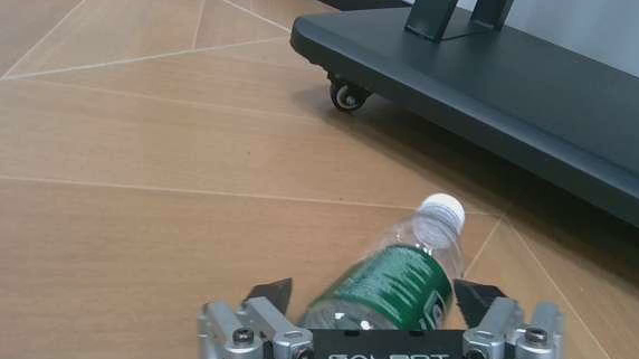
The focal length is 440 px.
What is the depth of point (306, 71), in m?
0.562
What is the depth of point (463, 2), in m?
0.746
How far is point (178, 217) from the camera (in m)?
0.287
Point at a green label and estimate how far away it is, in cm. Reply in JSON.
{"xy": [400, 282], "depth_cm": 20.7}
